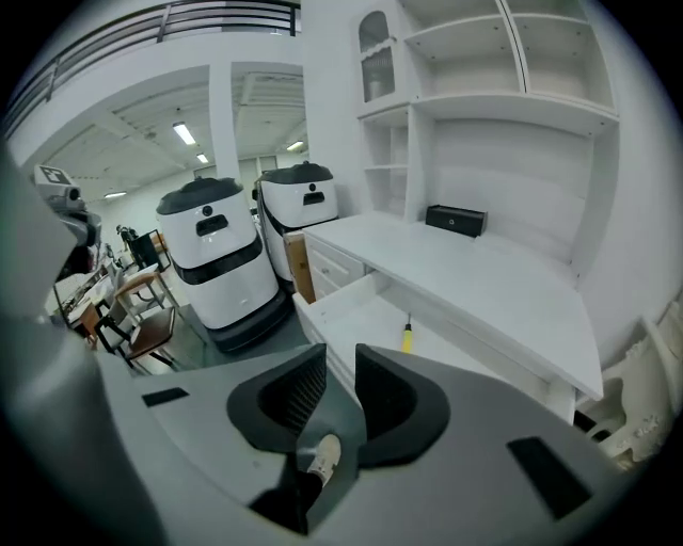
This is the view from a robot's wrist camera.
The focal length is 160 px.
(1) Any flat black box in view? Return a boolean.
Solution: true
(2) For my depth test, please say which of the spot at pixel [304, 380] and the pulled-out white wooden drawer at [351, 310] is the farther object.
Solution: pulled-out white wooden drawer at [351, 310]
